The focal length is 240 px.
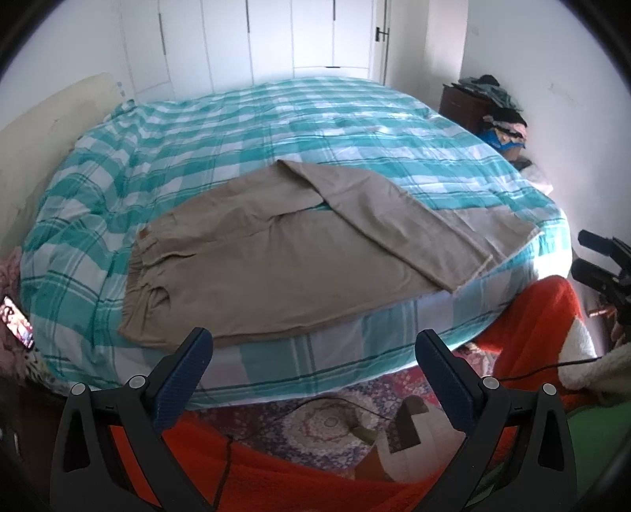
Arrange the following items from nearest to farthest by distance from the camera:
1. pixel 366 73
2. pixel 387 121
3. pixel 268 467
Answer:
pixel 268 467
pixel 387 121
pixel 366 73

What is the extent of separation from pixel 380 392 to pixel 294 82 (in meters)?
1.772

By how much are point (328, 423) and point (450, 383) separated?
0.718 m

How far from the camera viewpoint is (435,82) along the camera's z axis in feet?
7.241

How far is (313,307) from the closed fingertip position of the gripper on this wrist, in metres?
0.212

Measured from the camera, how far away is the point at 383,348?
349 millimetres

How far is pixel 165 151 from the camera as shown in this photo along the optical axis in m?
0.741

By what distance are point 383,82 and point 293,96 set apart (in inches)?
73.97

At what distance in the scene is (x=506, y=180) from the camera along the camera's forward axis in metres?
0.597

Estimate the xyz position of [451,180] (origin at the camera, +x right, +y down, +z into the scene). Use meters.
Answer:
(0.394, -0.228, 0.585)

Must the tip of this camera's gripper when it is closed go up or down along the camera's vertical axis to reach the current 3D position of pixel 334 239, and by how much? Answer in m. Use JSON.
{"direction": "up", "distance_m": 0.073}

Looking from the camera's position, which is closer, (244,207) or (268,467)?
(268,467)

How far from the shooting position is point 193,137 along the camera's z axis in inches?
31.65

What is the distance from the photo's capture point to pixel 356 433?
57.5cm

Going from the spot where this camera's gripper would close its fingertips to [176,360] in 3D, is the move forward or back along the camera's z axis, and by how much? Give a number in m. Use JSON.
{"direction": "back", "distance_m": 0.050}

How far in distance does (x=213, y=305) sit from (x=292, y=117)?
0.818m

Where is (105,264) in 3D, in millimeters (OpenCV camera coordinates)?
(-471, 9, 408)

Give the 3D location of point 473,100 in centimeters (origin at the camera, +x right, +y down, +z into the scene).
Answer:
(124.9, -124.9, 128.0)

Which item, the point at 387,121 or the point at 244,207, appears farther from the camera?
the point at 387,121

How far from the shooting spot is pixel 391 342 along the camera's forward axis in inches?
13.74

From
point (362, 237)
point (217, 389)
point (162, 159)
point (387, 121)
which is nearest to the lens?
point (217, 389)

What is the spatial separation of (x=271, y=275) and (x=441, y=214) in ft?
1.263

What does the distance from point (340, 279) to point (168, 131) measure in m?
1.076

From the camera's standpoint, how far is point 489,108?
4.277 ft

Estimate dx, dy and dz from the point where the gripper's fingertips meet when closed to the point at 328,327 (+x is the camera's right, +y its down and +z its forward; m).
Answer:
(0.023, 0.058, 0.200)

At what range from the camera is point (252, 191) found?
541 mm

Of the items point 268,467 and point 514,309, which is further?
point 514,309
